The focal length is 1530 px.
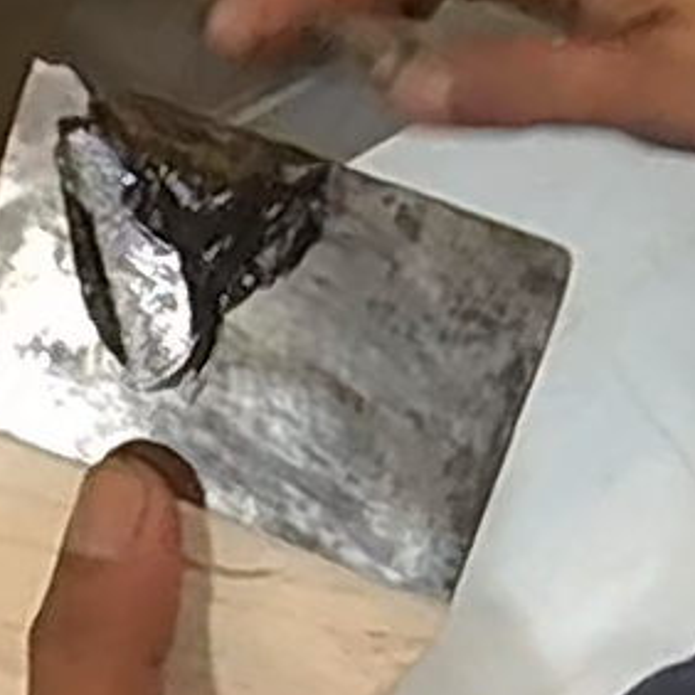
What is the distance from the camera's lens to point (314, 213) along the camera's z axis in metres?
0.24

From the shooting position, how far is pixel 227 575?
248 millimetres

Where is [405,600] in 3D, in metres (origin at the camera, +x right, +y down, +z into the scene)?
(0.009, 0.040, 0.248)

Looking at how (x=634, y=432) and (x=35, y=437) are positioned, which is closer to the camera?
(x=35, y=437)

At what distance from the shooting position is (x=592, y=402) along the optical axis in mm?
1517

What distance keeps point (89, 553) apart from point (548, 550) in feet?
4.25

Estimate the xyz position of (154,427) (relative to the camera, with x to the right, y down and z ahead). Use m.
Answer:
(-0.031, 0.013, 0.245)

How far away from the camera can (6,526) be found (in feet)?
0.82

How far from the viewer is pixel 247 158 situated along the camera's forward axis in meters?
0.23

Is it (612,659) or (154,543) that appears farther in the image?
(612,659)

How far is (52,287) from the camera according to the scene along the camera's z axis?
9.50 inches

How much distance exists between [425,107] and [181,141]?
0.13 meters

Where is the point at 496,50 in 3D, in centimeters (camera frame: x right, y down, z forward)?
(3.3, -6.6, 33.9)

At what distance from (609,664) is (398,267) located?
132.0cm

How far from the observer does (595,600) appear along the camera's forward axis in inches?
59.06

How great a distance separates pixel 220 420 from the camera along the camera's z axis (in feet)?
0.80

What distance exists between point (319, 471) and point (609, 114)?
5.34 inches

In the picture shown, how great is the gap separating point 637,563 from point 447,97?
120.9cm

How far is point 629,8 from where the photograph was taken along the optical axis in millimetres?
338

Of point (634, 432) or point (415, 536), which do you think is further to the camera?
point (634, 432)

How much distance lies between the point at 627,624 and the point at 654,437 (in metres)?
0.18
